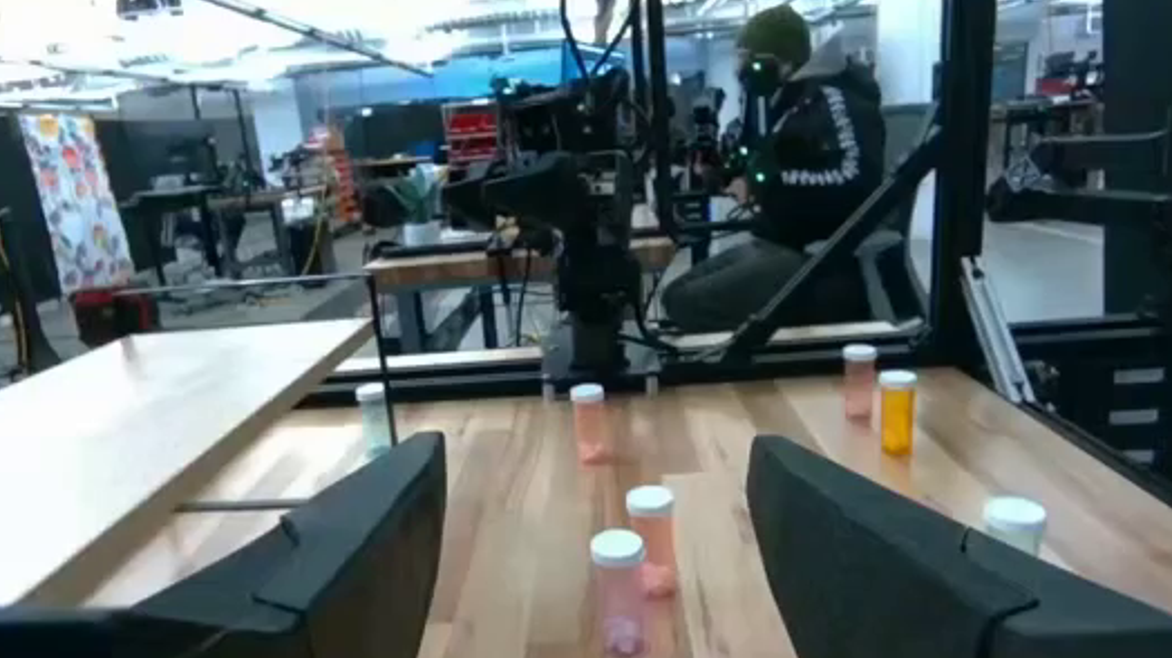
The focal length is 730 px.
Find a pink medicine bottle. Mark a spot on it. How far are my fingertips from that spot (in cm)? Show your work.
Where the fingertips would meet: pixel (613, 471), depth: about 11.0 cm
Pink medicine bottle: pixel (618, 549), depth: about 36.0 cm
Forward = object depth - fingertip depth = 36.0 - 11.0 = 25.0 cm
Right of the fingertips: about 2.6 cm
Down from the fingertips: about 8.3 cm
Distance = sqrt(forward^2 + right^2 + down^2) = sqrt(25.0^2 + 2.6^2 + 8.3^2) = 26.5 cm
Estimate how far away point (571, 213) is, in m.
0.63
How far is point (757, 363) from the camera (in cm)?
75.7
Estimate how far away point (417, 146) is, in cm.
417.6
